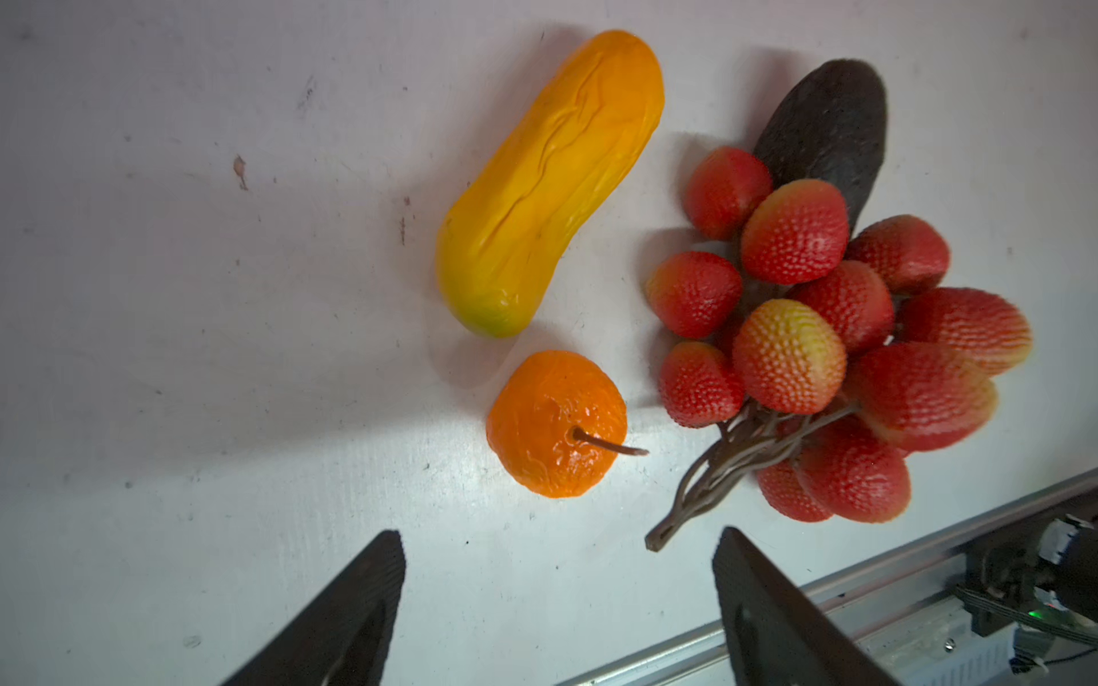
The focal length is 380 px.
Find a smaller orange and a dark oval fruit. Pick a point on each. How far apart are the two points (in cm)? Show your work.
Smaller orange: pixel (558, 394), depth ≈ 14.3 cm
Dark oval fruit: pixel (821, 139), depth ≈ 16.5 cm
Offset across the image ≈ 15.1 cm
Depth offset = 16.5 − 14.3 = 2.2 cm
Total distance = √(offset across the image² + depth offset²) = √(15.1² + 2.2²) = 15.3 cm
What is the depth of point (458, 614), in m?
0.174
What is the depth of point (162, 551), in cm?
13.9
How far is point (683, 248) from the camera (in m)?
0.194
